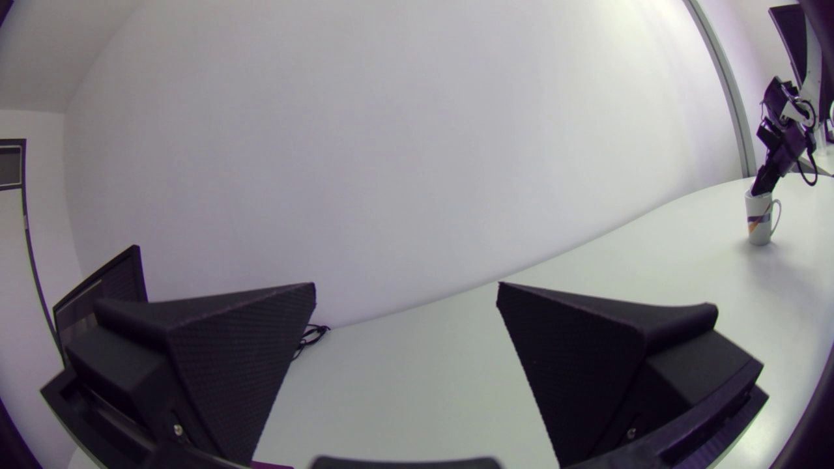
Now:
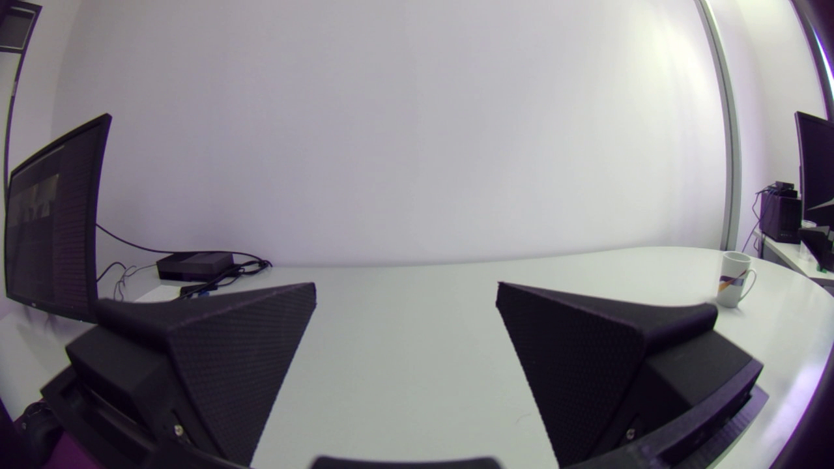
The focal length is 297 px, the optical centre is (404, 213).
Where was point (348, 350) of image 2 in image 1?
[415, 396]
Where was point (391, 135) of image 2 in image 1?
[398, 181]
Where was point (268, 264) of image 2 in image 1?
[327, 329]
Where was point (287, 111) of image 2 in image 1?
[294, 186]
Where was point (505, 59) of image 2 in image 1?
[480, 71]
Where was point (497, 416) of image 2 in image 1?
hidden
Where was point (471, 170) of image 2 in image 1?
[482, 189]
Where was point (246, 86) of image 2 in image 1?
[248, 173]
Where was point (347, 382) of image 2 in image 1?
[421, 424]
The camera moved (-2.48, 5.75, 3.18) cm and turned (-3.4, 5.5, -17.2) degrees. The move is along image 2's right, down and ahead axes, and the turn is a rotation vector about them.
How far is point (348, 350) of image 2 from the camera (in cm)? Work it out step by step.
Match in image 1: (415, 396)
Lens distortion: too large to triangulate
Depth by eye ~ 40.4 cm
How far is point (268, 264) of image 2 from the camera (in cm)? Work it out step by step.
Match in image 1: (327, 329)
Lens distortion: too large to triangulate
Depth by eye ~ 79.7 cm
